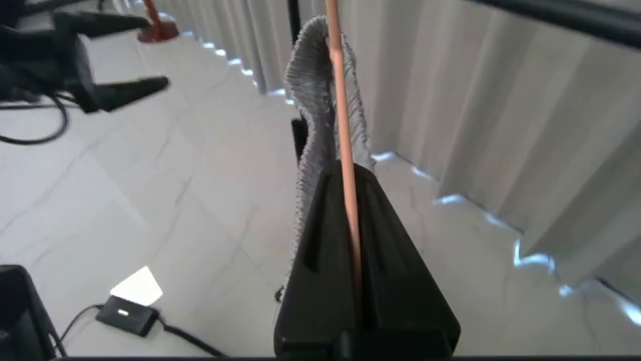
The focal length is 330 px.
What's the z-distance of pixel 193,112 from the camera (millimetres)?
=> It's about 1989 mm away.
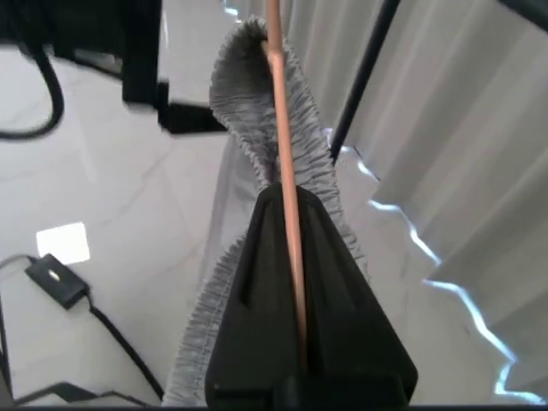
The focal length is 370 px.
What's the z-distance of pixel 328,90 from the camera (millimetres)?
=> It's about 1782 mm away.
